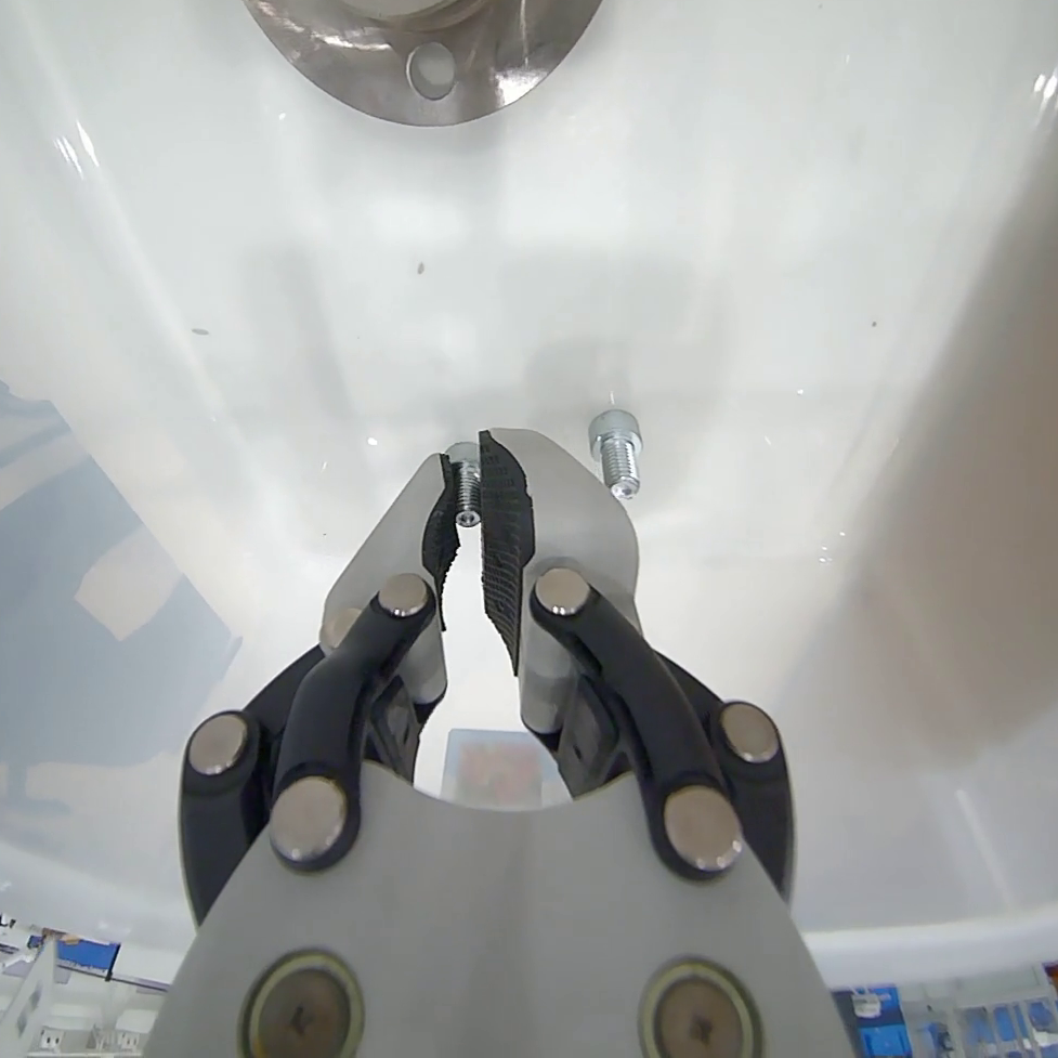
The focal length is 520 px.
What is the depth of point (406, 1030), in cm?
4.3
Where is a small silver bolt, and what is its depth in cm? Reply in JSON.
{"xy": [460, 454], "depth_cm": 13.5}
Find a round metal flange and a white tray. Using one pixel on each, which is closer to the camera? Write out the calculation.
Round metal flange: pixel (540, 31), depth ≈ 7.2 cm
White tray: pixel (763, 237), depth ≈ 9.5 cm
Comparison: 7.2 < 9.5
Closer to the camera: round metal flange
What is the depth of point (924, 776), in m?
0.113
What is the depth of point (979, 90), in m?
0.076
